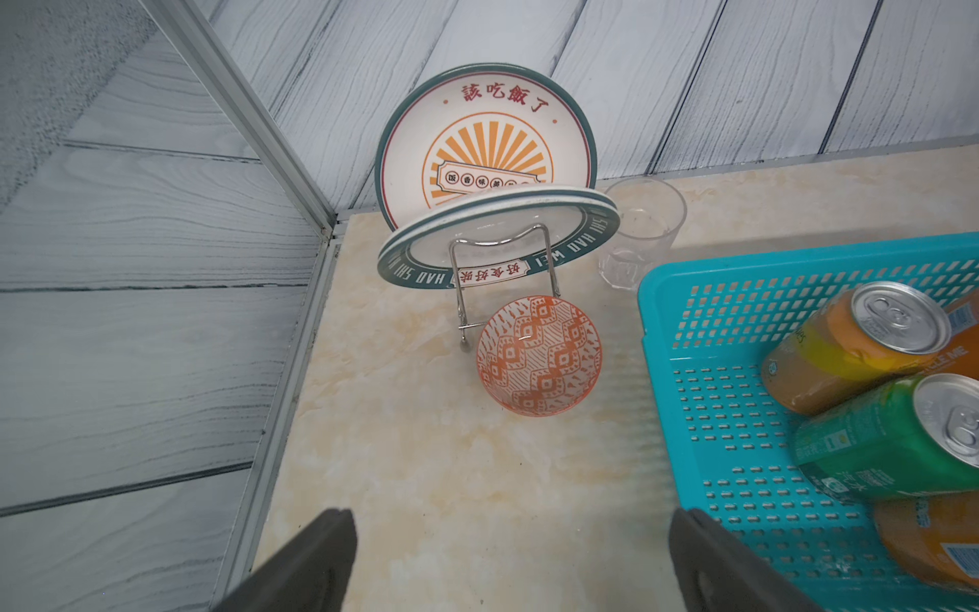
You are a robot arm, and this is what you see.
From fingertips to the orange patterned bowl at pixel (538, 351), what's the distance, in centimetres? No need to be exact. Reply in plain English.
Straight-line range from the fingertips to the orange patterned bowl at pixel (538, 351): 27 centimetres.

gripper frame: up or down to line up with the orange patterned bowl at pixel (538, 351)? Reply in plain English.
In the tool frame, the vertical direction toward the orange patterned bowl at pixel (538, 351) is down.

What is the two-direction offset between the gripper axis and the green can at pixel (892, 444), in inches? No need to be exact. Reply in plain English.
Aligning the claw with the green can at pixel (892, 444) in the tool frame takes 10 inches to the right and 3 inches down.

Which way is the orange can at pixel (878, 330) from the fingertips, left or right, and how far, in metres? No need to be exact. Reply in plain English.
The lateral offset of the orange can at pixel (878, 330) from the gripper fingertips is 0.25 metres to the right.

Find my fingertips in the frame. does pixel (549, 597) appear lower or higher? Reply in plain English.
Pixel (549, 597) is lower in the frame.

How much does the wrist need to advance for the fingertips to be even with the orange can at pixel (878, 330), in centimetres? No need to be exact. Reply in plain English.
Looking down the gripper's axis, the fingertips are behind the orange can at pixel (878, 330) by 14 centimetres.

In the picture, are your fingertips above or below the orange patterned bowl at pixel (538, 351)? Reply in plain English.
The fingertips appear below the orange patterned bowl at pixel (538, 351) in the picture.

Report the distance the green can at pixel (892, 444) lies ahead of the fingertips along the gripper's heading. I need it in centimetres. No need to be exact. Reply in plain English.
Along the tool axis, the green can at pixel (892, 444) sits beyond the tool tip by 10 centimetres.

